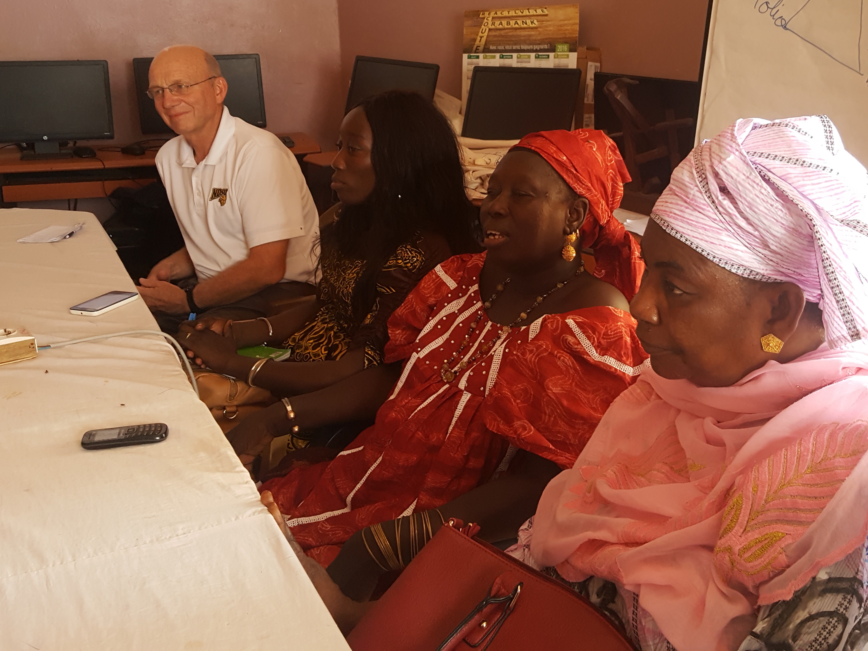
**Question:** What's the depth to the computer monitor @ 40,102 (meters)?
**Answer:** ~3.9 m

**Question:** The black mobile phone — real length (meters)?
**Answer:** ~0.1 m

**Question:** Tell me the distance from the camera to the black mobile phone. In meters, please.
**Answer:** ~1.4 m

